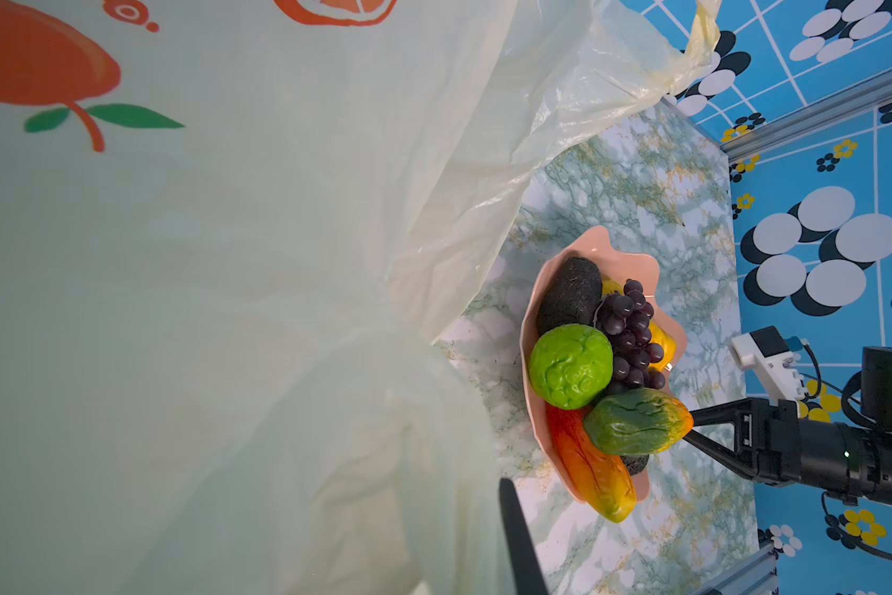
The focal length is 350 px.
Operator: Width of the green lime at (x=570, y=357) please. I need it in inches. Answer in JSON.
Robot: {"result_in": 2.7}
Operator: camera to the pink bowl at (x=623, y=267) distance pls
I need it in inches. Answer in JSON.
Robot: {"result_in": 15.8}
